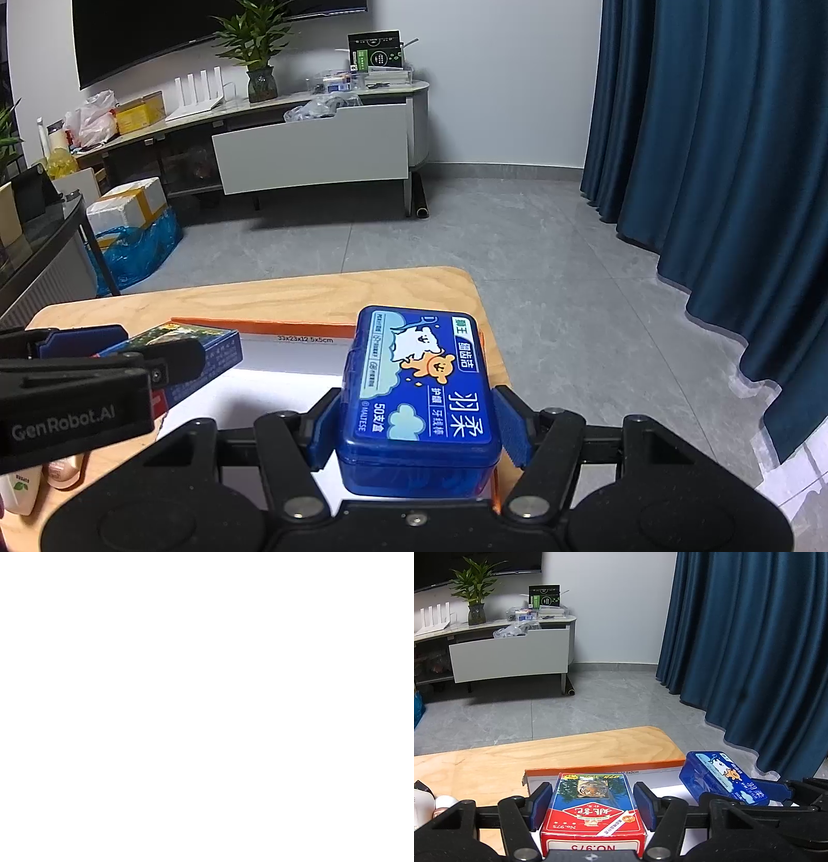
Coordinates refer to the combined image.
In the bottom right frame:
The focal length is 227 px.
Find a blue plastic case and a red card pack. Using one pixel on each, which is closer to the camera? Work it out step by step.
Blue plastic case: pixel (719, 778), depth ~ 17.4 cm
Red card pack: pixel (593, 808), depth ~ 11.7 cm
Comparison: 11.7 < 17.4
Closer to the camera: red card pack
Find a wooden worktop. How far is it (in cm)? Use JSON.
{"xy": [473, 768], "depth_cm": 29.0}
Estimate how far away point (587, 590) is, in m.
1.238
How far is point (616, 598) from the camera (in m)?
1.298
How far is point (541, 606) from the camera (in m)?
1.159
